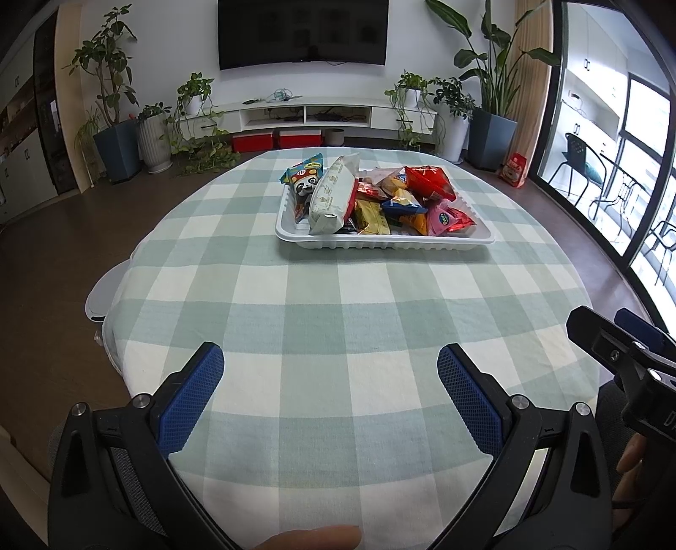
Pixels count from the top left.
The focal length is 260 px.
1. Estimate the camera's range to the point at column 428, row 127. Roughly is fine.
Its depth is about 1788 mm.
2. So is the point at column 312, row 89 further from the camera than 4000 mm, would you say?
nope
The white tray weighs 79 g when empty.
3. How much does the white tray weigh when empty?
79 g
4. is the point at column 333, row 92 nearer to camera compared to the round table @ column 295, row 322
nope
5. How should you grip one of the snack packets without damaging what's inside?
Close your jaws gently on the packet so you don't crush its contents or burst it.
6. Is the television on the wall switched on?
No, its screen is dark.
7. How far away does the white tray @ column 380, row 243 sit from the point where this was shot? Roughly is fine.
The white tray @ column 380, row 243 sits about 306 mm away.
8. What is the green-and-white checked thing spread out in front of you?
It is a tablecloth covering the table.
